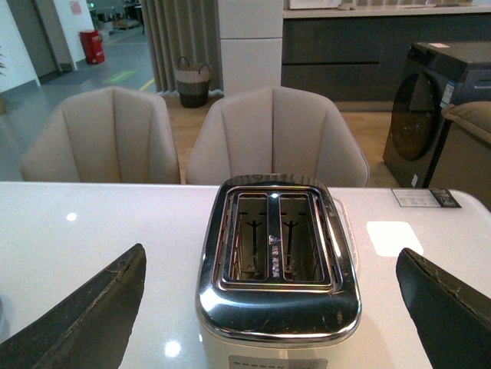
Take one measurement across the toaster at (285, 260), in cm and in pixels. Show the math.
Real span: about 15.2 cm
Endpoints: (201, 260), (352, 260)
Apparent span = 352 - 201 = 151 px
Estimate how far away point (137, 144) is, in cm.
95.0
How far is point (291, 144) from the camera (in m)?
0.915
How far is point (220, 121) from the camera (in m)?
0.871
